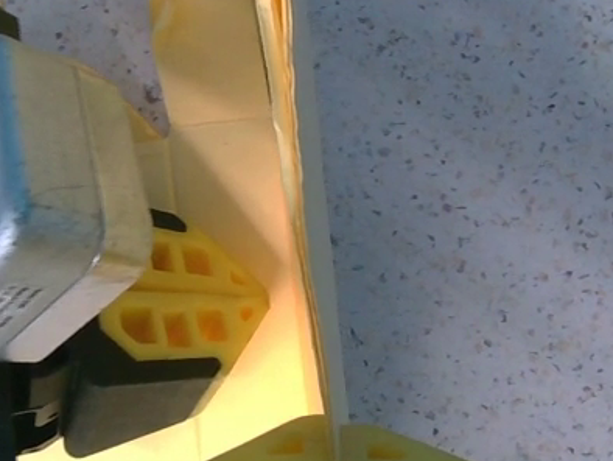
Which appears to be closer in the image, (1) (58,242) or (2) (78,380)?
(1) (58,242)

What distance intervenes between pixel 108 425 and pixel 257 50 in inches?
4.95

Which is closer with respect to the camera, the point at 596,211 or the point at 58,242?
the point at 58,242

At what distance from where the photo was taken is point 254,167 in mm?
207

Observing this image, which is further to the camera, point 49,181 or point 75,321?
point 75,321

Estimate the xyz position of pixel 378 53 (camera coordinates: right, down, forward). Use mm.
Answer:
(25, -62, 211)

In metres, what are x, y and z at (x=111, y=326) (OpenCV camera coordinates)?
(-0.047, 0.023, 0.148)

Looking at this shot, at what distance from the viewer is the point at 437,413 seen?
0.209m

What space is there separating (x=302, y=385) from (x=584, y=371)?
97 millimetres

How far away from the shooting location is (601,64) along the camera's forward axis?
8.13 inches

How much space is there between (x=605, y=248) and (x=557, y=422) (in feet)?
0.205

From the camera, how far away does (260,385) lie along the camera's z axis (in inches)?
8.07

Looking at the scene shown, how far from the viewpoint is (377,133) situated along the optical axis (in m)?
0.211

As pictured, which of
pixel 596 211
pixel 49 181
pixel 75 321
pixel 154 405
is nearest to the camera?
pixel 49 181

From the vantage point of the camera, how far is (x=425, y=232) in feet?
0.688

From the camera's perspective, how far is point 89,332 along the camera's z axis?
0.471 feet

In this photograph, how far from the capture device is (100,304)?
4.53 inches

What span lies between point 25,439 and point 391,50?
164 mm

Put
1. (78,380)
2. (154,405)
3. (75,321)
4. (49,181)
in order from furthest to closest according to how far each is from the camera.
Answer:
(154,405), (78,380), (75,321), (49,181)

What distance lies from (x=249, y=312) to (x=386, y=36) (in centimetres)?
10.6

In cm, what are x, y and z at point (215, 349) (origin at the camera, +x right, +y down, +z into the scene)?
(-2.5, 3.2, 16.8)

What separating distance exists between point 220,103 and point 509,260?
0.113 meters

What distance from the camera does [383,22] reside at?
211 millimetres
